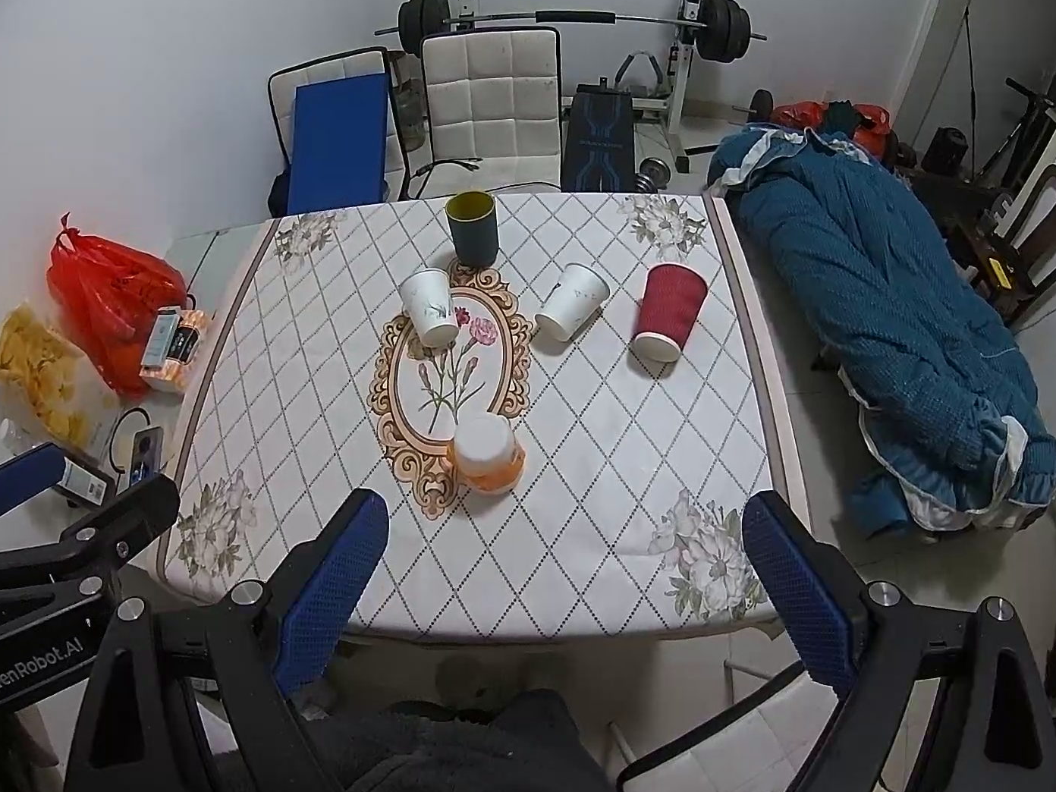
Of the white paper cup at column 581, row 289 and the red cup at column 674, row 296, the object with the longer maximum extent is the red cup.
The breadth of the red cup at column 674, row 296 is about 8 cm.
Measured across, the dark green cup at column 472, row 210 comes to 7 cm.
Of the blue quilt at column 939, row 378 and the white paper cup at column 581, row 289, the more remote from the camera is the blue quilt.
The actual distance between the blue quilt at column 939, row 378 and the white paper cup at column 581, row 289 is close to 109 cm.
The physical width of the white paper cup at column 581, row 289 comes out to 7 cm.
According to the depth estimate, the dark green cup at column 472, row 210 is 69 cm from the camera.
